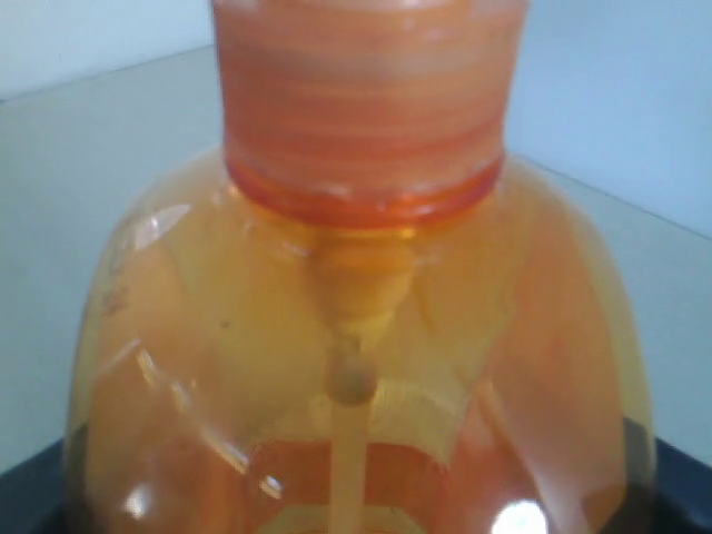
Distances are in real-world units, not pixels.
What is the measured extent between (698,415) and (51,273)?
1.436ft

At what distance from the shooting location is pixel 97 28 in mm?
641

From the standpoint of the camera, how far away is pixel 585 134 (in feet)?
1.634

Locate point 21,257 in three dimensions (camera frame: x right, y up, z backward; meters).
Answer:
(-0.247, -0.010, -0.411)

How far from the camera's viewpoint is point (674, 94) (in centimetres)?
43.4

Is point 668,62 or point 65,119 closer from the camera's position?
point 668,62

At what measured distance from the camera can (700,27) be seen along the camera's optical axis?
403 millimetres

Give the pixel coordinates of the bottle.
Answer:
(356, 335)

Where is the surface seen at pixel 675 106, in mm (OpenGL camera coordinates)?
(254, 108, -437)

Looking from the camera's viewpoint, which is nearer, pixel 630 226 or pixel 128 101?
pixel 630 226

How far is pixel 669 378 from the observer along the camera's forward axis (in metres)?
0.353

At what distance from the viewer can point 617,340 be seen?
1.235 feet

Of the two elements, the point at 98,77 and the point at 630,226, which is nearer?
the point at 630,226

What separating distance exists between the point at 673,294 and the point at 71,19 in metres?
0.656

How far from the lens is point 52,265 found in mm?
406

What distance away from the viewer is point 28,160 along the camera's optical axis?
1.694 feet

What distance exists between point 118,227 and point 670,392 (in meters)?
0.412
